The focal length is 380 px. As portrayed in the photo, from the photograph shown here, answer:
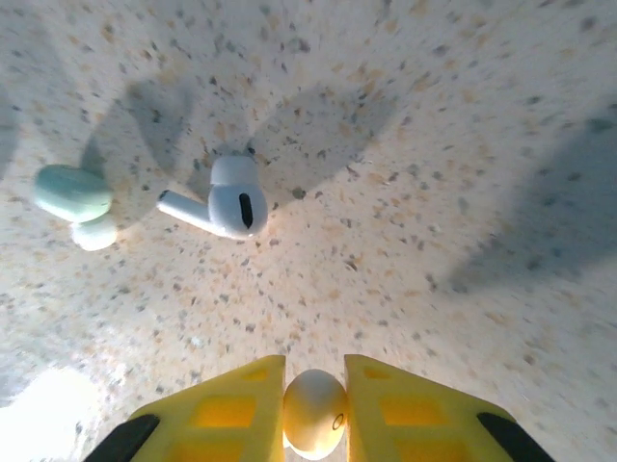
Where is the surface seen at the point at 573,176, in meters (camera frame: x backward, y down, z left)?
(-0.087, -0.014, -0.061)

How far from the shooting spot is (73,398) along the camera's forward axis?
14.8 cm

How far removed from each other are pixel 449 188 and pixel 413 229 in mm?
14

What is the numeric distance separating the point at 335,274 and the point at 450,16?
0.226ft

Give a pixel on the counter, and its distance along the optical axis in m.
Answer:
[463,144], 0.090 m

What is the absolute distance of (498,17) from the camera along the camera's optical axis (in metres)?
0.081

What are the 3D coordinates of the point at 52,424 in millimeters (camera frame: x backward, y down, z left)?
(-156, 79, 107)

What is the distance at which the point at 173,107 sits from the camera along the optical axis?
10.4cm

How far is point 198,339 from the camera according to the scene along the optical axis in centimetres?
12.5

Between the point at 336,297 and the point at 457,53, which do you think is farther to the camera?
the point at 336,297

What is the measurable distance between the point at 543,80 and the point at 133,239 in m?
0.119

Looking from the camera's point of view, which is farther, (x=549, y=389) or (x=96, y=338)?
(x=96, y=338)

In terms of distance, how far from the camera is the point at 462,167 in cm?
9.2

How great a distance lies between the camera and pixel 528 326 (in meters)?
0.099

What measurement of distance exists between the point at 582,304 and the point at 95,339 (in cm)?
15.4

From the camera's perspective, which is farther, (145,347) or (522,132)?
(145,347)

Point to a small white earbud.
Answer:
(313, 415)

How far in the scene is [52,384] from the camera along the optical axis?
5.85 inches

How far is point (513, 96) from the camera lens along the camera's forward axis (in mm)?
85
